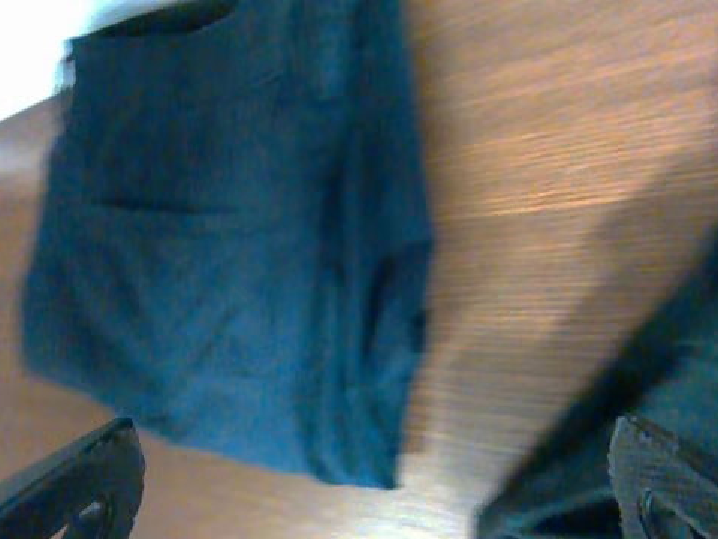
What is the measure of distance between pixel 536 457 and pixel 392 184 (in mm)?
131

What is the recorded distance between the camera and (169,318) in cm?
27.7

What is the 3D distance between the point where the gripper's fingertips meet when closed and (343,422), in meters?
0.125

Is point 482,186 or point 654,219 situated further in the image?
point 482,186

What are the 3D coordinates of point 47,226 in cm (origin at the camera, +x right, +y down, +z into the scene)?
(-20.2, -2.8, 32.2)

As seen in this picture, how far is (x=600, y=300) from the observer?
0.609ft

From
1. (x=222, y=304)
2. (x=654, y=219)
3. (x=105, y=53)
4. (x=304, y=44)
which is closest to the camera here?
(x=654, y=219)

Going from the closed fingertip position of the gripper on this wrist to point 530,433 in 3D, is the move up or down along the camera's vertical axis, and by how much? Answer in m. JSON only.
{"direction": "down", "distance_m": 0.035}

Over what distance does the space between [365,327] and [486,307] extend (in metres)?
0.054

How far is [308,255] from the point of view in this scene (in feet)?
0.722

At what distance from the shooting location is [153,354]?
0.941ft

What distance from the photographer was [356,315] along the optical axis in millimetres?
214

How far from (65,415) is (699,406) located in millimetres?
430

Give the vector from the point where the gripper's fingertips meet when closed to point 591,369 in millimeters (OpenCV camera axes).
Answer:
(89, 5, 92)

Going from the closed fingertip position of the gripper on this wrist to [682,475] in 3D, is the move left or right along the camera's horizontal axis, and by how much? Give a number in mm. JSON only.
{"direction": "right", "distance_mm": 46}

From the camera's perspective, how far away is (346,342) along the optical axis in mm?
215

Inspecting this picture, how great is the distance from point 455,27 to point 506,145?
0.203ft

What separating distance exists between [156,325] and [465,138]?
0.200 m

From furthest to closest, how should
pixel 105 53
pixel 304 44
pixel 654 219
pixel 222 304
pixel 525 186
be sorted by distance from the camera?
pixel 105 53 > pixel 222 304 > pixel 304 44 > pixel 525 186 > pixel 654 219

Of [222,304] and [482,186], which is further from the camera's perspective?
[222,304]

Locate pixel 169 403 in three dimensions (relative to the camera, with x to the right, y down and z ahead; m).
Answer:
(-0.107, 0.076, 0.279)

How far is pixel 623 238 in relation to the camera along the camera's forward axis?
0.595 feet

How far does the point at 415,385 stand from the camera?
229mm

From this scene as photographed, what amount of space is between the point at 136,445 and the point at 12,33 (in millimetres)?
381

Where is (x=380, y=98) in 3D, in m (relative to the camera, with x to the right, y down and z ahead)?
(0.010, -0.077, 0.217)

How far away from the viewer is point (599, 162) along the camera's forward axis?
0.610 ft
